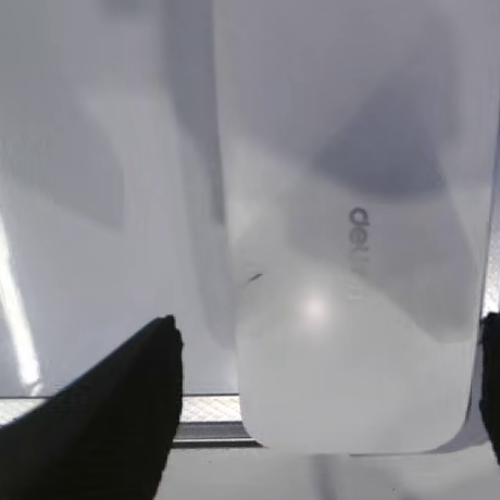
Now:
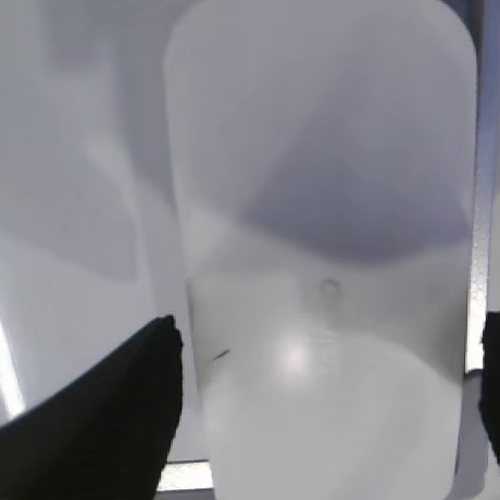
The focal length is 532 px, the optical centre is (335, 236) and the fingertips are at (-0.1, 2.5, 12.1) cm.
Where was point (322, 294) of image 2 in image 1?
[350, 223]
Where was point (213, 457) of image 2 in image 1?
[244, 387]
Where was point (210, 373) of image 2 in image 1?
[243, 298]
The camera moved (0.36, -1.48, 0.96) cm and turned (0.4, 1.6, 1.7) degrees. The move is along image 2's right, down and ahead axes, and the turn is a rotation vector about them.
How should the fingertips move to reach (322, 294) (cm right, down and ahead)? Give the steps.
Same point in image 1: (350, 223)
Lens distortion: small
Without the rotation = (350, 223) rotated by (-0.4, -1.6, -1.7) degrees = (335, 227)
Parallax in y = 227 − 294 = -67 px
Pixels from centre = 227 − 236 = -9 px
Depth = (focal length × move down − pixels from centre × move ahead) ÷ parallax = (532 × (-1.48) − (-9) × 0.96) ÷ (-67) = (-787.36 − (-8.64)) ÷ (-67) = -778.72 ÷ (-67) = 11.6 cm
Right of the camera = (x − centre x) × depth ÷ focal length = (322 − 335) × 11.6 ÷ 532 = -0.3 cm
Down from the camera = (y − centre y) × depth ÷ focal length = (294 − 236) × 11.6 ÷ 532 = 1.3 cm
Offset = (right, down, depth) − fingertips = (-0.3, 1.3, 11.6) − (-0.1, 2.5, 12.1) = (-0.2, -1.2, -0.5) cm
If I closed now, would that point be between the fingertips? maybe
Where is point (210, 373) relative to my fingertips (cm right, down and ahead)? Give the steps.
Same point in image 1: (243, 298)
Lens distortion: small
Without the rotation = (243, 298) rotated by (-0.4, -1.6, -1.7) degrees = (229, 305)
Parallax in y = 305 − 373 = -68 px
Pixels from centre = 305 − 236 = 69 px
Depth = (focal length × move down − pixels from centre × move ahead) ÷ parallax = (532 × (-1.48) − 69 × 0.96) ÷ (-68) = (-787.36 − 66.24) ÷ (-68) = -853.6 ÷ (-68) = 12.6 cm
Right of the camera = (x − centre x) × depth ÷ focal length = (210 − 335) × 12.6 ÷ 532 = -3.0 cm
Down from the camera = (y − centre y) × depth ÷ focal length = (373 − 236) × 12.6 ÷ 532 = 3.2 cm
Offset = (right, down, depth) − fingertips = (-3.0, 3.2, 12.6) − (-0.1, 2.5, 12.1) = (-2.9, 0.7, 0.5) cm
If I closed now, would that point be between the fingertips? maybe
